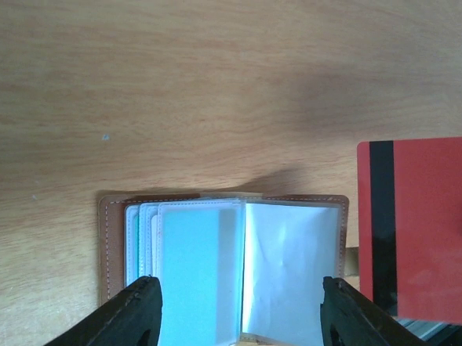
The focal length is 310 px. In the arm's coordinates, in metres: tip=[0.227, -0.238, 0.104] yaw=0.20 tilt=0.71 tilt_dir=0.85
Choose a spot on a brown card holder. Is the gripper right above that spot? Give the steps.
Brown card holder: pixel (113, 205)
Where the gripper would land: (155, 241)
Offset right in the picture ≈ -0.019 m
Offset up in the picture ≈ 0.019 m
Picture right, in the arm's axes = (cos(yaw), sin(yaw)) = (cos(0.20), sin(0.20)) = (0.980, 0.199)
Picture up, in the arm's axes = (-sin(yaw), cos(yaw)) = (-0.199, 0.980)
Move = offset right × picture right + offset up × picture up = -0.019 × (0.980, 0.199) + 0.019 × (-0.199, 0.980) = (-0.022, 0.015) m
Goal = tip + move = (0.227, -0.238) + (-0.022, 0.015) = (0.205, -0.223) m
Length of the move = √((-0.022)² + 0.015²) = 0.027 m
Lined up (within 0.02 m)? 0.027 ≥ 0.02, so no
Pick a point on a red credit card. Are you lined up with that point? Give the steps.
Red credit card: pixel (423, 268)
Where the gripper would land: (155, 241)
Offset right in the picture ≈ 0.096 m
Offset up in the picture ≈ -0.006 m
Picture right, in the arm's axes = (cos(yaw), sin(yaw)) = (cos(0.20), sin(0.20)) = (0.980, 0.199)
Picture up, in the arm's axes = (-sin(yaw), cos(yaw)) = (-0.199, 0.980)
Move = offset right × picture right + offset up × picture up = 0.096 × (0.980, 0.199) + (-0.006) × (-0.199, 0.980) = (0.095, 0.013) m
Goal = tip + move = (0.227, -0.238) + (0.095, 0.013) = (0.322, -0.225) m
Length of the move = √(0.095² + 0.013²) = 0.096 m
Lined up (within 0.02 m)? 0.096 ≥ 0.02, so no
